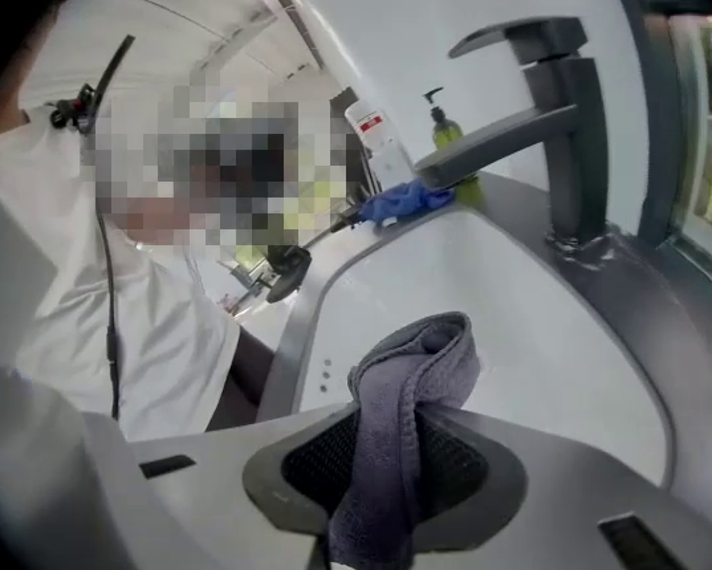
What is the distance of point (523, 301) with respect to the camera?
139 mm

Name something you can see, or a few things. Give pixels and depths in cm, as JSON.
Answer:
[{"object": "grey cloth", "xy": [401, 427], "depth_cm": 8.1}]

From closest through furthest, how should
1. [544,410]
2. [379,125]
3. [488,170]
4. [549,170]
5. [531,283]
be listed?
1. [544,410]
2. [549,170]
3. [531,283]
4. [488,170]
5. [379,125]

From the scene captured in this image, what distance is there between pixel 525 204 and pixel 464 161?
210 mm

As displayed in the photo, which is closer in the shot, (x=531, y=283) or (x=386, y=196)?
(x=531, y=283)

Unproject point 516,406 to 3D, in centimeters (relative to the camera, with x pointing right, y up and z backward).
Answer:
(10.6, -8.1, -9.4)

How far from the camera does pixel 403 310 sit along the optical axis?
9.51 inches

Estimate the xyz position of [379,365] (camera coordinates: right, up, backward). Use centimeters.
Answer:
(1.3, -4.6, -10.8)

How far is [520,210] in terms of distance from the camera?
0.685 ft

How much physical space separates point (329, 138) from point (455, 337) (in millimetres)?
3876

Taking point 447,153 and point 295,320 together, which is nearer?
point 447,153

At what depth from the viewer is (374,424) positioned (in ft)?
0.288

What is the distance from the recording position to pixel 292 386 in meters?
0.252

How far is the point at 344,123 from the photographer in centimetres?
197.8

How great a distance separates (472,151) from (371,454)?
0.169m

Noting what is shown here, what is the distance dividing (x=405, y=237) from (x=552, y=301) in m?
0.268

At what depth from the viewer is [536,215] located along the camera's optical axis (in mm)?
183

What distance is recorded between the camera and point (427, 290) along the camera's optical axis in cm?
23.8
